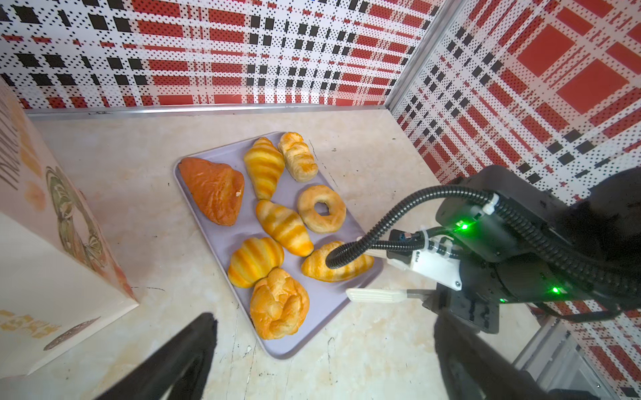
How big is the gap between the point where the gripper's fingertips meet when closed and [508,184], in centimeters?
18.3

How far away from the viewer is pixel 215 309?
13.27 inches

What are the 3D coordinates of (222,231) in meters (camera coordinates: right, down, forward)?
(-0.179, 0.056, 0.393)

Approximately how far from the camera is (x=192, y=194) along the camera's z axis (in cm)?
38.5

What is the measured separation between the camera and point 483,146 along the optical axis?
24.47 inches

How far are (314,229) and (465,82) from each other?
577mm

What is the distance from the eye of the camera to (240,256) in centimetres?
34.4

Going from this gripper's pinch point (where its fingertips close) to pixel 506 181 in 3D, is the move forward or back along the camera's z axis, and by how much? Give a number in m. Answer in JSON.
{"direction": "forward", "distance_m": 0.089}

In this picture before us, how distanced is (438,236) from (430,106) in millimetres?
584

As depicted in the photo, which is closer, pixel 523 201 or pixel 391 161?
pixel 523 201

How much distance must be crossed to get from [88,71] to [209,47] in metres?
0.219

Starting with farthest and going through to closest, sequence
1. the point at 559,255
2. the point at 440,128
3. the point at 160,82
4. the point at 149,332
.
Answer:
1. the point at 440,128
2. the point at 160,82
3. the point at 149,332
4. the point at 559,255

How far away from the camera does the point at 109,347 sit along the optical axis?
0.280 meters

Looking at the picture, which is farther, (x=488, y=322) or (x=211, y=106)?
(x=211, y=106)

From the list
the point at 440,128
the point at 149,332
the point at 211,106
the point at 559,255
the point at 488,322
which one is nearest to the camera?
the point at 559,255

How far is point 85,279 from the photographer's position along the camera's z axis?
198 millimetres

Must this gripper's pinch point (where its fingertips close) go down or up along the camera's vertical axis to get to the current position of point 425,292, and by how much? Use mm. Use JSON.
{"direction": "down", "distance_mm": 74}

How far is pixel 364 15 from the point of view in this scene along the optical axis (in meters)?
0.553

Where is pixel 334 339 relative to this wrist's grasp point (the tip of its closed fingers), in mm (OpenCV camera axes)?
(15, 167, 276)

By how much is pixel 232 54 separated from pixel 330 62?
257mm

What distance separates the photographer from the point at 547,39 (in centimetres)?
48.0

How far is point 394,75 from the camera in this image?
2.450 feet

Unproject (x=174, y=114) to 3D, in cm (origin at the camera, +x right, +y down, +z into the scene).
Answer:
(-32.8, -16.8, 48.8)

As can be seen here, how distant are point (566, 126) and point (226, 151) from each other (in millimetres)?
727

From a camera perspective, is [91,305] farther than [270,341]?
No

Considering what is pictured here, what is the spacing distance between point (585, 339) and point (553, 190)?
13.38 inches

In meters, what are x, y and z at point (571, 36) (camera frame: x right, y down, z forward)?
(0.494, -0.303, 0.452)
